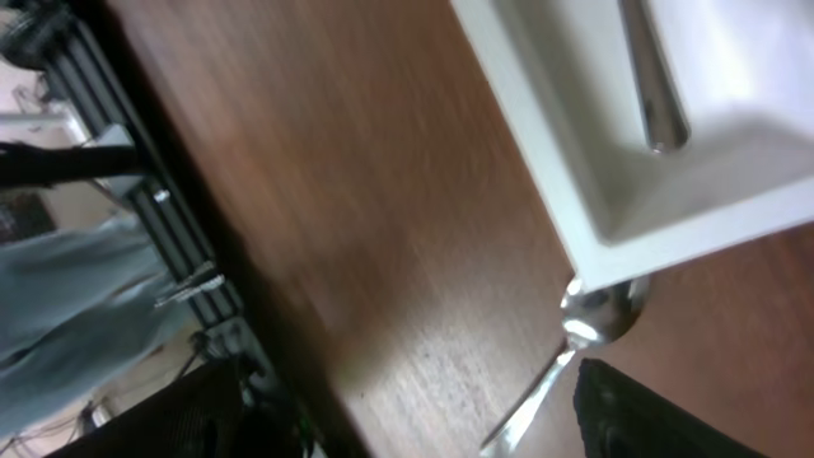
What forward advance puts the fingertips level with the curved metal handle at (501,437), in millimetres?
135 mm
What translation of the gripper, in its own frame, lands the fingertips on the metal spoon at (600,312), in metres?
Right by 0.12 m / down by 0.08 m / forward by 0.13 m
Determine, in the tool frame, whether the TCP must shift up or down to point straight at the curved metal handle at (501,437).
Down
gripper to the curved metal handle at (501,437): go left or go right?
Right
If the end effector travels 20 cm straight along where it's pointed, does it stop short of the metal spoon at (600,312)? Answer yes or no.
No
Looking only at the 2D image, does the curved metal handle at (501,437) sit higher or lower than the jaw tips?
Lower
